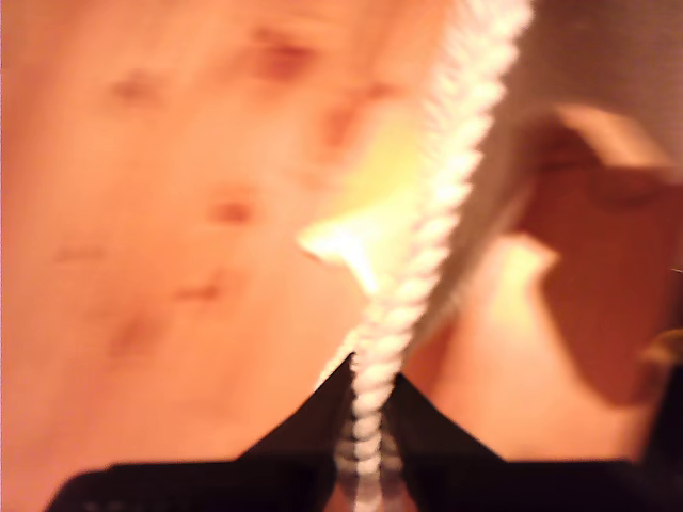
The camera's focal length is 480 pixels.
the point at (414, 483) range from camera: 0.08 m
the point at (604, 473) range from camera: 0.06 m
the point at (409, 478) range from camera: 0.08 m
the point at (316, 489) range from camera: 0.07 m
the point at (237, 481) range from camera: 0.06 m
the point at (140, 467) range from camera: 0.06 m
